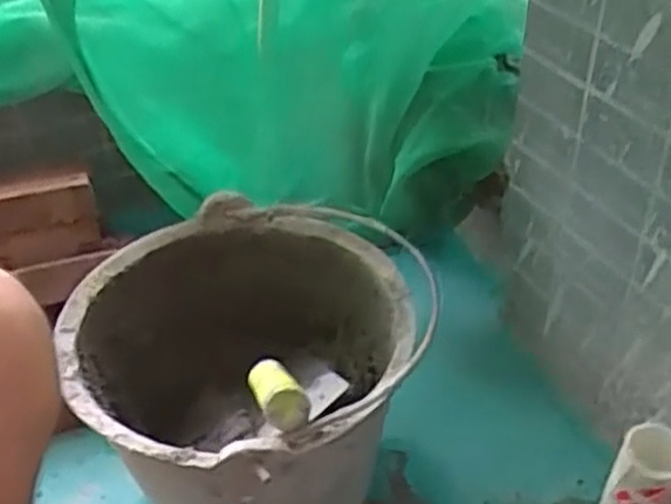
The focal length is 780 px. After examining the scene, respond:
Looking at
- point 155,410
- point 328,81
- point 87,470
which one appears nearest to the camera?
point 155,410

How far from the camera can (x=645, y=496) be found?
621 millimetres

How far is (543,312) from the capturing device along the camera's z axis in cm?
86.9

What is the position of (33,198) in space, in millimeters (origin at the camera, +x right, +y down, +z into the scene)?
(-359, -62, 963)

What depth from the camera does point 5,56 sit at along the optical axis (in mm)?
976

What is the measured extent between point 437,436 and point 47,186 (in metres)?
0.55

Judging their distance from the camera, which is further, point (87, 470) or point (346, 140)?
point (346, 140)

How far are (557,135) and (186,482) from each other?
480 mm

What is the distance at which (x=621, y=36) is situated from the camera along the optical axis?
66.0 cm

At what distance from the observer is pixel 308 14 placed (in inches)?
37.34

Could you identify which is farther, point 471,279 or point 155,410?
point 471,279

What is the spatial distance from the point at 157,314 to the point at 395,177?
319 millimetres

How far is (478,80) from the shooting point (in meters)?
0.84

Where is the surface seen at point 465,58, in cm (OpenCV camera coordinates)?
(14.6, -21.6, 88.3)

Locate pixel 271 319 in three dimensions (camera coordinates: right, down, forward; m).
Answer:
(-0.067, 0.072, 0.832)

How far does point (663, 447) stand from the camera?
0.61 meters

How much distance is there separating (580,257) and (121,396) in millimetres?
478

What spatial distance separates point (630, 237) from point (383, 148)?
1.131 feet

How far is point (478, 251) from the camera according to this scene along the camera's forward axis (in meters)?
1.01

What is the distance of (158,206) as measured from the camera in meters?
1.15

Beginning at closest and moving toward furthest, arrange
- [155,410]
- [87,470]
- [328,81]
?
[155,410] → [87,470] → [328,81]

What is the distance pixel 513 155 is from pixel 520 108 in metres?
0.05
